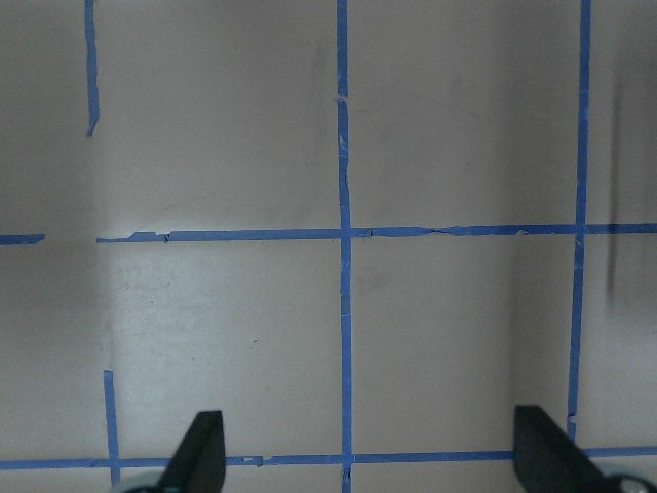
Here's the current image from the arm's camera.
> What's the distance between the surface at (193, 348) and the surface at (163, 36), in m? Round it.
Roughly 0.31 m in a straight line.
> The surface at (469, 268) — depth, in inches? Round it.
Roughly 19 in.
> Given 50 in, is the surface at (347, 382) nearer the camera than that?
Yes.
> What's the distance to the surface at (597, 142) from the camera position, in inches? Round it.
It's 19 in away.
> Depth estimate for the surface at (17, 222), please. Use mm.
About 474 mm from the camera.
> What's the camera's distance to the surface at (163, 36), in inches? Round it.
18 in, roughly.
